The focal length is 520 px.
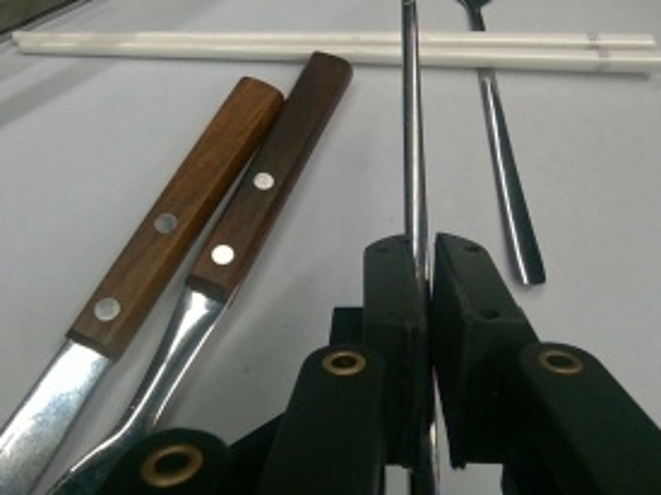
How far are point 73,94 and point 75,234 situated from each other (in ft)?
0.176

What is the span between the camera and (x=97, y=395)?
13.4cm

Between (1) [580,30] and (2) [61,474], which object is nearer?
(2) [61,474]

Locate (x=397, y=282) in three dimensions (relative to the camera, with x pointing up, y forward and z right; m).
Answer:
(-0.006, 0.089, 0.012)

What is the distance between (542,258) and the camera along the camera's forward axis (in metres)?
0.166

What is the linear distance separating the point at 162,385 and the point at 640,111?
205 mm

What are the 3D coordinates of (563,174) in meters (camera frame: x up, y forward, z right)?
(0.027, 0.184, 0.085)

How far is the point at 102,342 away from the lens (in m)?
0.131

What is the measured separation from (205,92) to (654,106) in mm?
180

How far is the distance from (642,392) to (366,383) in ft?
0.403

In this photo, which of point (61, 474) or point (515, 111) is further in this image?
point (515, 111)

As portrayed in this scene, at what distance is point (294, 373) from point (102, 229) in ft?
0.231

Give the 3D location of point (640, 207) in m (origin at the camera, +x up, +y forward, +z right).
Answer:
(0.014, 0.181, 0.113)

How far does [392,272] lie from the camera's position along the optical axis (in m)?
0.091

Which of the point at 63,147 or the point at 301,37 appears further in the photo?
the point at 301,37

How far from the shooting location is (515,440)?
2.79 inches

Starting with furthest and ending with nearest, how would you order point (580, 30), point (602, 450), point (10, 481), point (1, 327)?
point (580, 30) → point (1, 327) → point (10, 481) → point (602, 450)

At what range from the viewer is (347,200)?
6.67 inches

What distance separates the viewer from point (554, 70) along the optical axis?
0.210 meters

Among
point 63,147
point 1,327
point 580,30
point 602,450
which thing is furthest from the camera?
point 580,30

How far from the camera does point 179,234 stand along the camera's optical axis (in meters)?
0.146

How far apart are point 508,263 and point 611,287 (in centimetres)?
3.6

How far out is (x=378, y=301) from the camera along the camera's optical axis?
0.084 metres
